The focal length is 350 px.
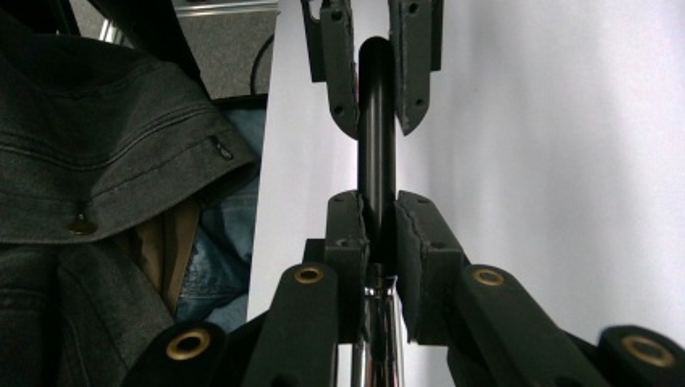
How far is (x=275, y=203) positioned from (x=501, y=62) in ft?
0.511

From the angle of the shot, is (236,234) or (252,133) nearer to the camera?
(236,234)

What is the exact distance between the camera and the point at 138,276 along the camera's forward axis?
0.831 feet

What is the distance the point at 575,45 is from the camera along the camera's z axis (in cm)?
20.3

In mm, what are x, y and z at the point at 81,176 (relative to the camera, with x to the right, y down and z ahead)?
(-184, -12, 246)

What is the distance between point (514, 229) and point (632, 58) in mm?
123

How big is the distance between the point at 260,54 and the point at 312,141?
84.4 centimetres

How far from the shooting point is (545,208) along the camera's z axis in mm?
177

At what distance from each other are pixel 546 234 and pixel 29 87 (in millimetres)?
329

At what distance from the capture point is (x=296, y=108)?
8.40 inches

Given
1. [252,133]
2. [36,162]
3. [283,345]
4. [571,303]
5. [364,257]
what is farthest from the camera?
[252,133]

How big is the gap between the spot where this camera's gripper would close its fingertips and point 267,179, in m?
0.104

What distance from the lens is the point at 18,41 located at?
9.81 inches

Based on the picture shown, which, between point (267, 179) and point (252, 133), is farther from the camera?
point (252, 133)

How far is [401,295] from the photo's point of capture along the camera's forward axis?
81 mm

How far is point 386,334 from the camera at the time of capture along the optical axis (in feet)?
0.260

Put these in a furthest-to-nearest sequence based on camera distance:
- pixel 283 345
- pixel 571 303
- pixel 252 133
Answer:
pixel 252 133
pixel 571 303
pixel 283 345

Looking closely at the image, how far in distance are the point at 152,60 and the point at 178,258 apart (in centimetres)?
17.7

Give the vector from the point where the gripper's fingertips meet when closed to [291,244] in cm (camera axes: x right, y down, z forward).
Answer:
(-3.6, 2.1, 7.6)

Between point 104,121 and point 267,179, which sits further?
point 104,121

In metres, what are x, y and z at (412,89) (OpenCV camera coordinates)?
(0.019, -0.028, 0.095)

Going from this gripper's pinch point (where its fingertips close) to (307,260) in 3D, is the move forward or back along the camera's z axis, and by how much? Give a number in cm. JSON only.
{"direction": "back", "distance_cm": 3.5}

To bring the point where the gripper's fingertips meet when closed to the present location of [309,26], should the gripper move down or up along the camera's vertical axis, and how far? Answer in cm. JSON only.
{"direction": "up", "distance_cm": 5.7}

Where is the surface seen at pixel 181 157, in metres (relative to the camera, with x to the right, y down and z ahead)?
(-0.122, -0.027, 0.266)

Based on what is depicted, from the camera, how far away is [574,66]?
199 mm

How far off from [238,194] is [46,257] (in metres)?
0.131

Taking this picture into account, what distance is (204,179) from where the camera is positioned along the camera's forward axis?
0.263 metres
